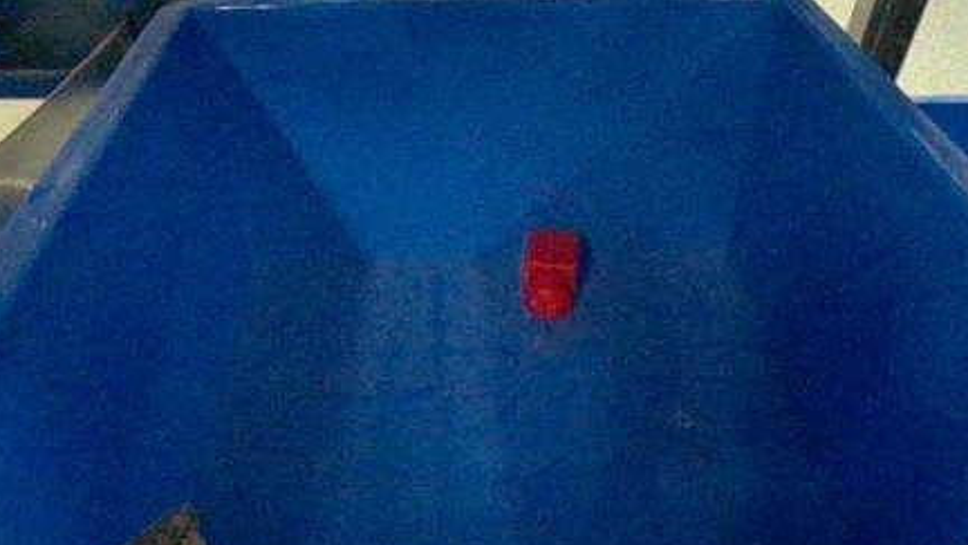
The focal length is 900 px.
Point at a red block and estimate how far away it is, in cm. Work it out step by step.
Pixel: (550, 270)
Edges: (523, 274), (581, 274)
Size in pixels = 581 - 523 = 58 px
Real size ~ 3.5 cm
Depth = focal length * real size / size in pixels = 900 * 3.5 / 58 = 54.3 cm
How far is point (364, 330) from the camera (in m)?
0.54
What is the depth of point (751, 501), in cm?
43.8
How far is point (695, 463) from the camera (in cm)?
45.9
